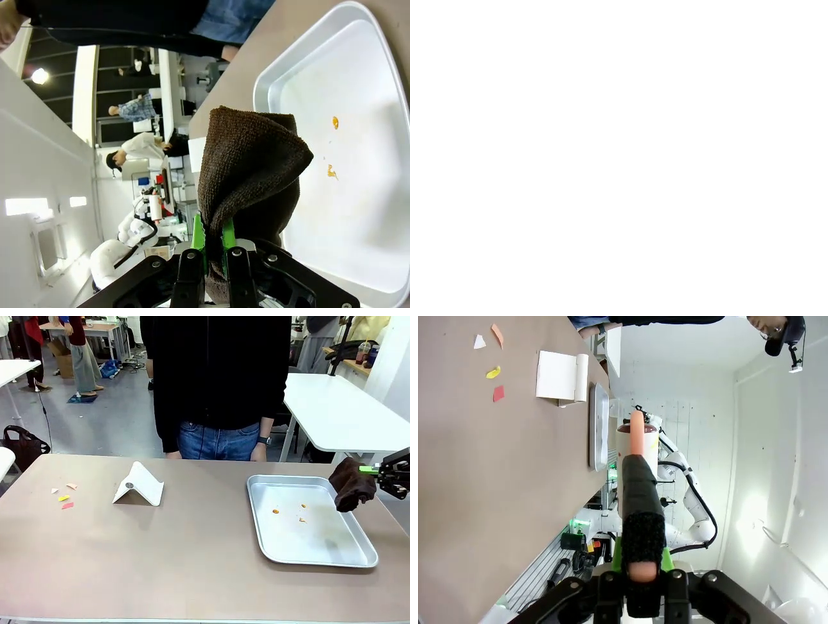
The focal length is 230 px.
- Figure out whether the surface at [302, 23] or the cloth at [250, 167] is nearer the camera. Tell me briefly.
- The cloth at [250, 167] sits closer.
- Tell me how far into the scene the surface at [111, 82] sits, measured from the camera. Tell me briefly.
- Looks like 4.928 m.
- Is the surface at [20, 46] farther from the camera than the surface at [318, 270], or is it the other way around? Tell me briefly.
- The surface at [20, 46] sits farther back.
